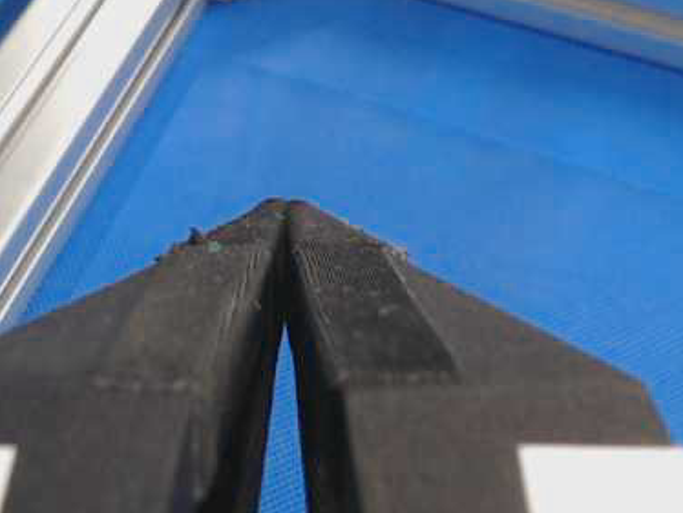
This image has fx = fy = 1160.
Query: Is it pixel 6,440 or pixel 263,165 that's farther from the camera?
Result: pixel 263,165
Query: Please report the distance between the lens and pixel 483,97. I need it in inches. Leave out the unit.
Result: 12.0
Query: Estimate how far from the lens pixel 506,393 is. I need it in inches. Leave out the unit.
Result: 3.0
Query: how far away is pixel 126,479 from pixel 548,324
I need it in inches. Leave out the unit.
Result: 8.2
